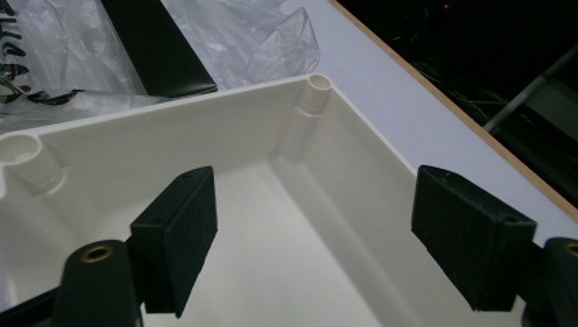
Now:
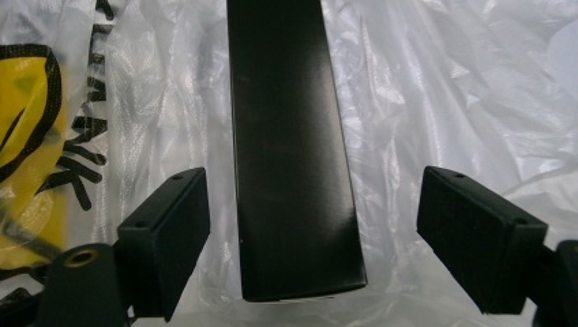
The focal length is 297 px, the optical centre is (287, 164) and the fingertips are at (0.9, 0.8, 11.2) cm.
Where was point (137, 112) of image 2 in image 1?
[51, 50]
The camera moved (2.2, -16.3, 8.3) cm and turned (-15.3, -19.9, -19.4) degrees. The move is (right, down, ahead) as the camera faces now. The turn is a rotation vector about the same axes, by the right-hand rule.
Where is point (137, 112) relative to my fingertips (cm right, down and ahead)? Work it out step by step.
In image 1: (51, 50)
Lens distortion: small
With the camera's turn undone = (51, 50) rotated by (15.3, 19.9, 19.4) degrees = (222, -81)
Shift in y = -81 - 112 = -193 px
Pixels from centre = -81 - 164 = -245 px
Depth = (focal length × move down - pixels from centre × move ahead) / shift = (297 × (-16.3) - (-245) × 8.3) / (-193) = (-4841.1 - (-2033.5)) / (-193) = -2807.6 / (-193) = 14.5 cm
Right of the camera = (x - centre x) × depth / focal length = (137 - 287) × 14.5 / 297 = -7.3 cm
Down from the camera = (y - centre y) × depth / focal length = (112 - 164) × 14.5 / 297 = -2.5 cm
Offset = (right, down, depth) - fingertips = (-7.3, -2.5, 14.5) - (0.9, 0.8, 11.2) = (-8.2, -3.3, 3.3) cm
Is that point where the fingertips would close? no
